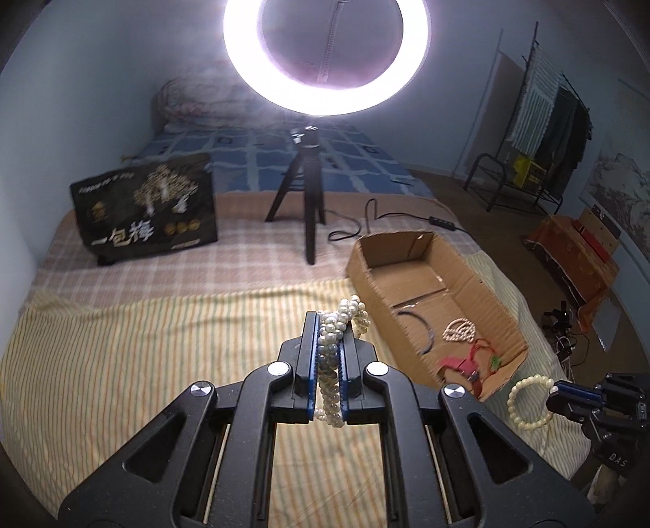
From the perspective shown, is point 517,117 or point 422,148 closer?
point 517,117

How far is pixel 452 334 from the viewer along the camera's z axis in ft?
1.03

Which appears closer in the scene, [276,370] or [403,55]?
[276,370]

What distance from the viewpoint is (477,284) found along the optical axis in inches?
12.94

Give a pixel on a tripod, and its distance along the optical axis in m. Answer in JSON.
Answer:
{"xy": [310, 204], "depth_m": 0.362}

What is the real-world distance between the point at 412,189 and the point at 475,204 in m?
1.27

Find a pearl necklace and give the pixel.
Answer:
(331, 358)

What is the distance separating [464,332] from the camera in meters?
0.31

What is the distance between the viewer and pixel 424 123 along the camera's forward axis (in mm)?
1596

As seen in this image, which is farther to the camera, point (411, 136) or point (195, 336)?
point (411, 136)

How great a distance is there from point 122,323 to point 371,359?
313 millimetres

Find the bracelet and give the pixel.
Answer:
(528, 402)

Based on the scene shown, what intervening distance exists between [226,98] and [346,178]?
629 mm

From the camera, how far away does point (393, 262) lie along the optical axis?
1.334ft

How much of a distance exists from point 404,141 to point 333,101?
1659 millimetres

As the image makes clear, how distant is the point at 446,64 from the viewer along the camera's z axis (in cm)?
124.5

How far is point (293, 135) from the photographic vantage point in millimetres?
310

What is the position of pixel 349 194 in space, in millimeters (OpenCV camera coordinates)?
(57, -145, 575)

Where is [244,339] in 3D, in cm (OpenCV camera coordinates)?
(-9.4, 9.6, 26.7)

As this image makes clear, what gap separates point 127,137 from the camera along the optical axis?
580 mm
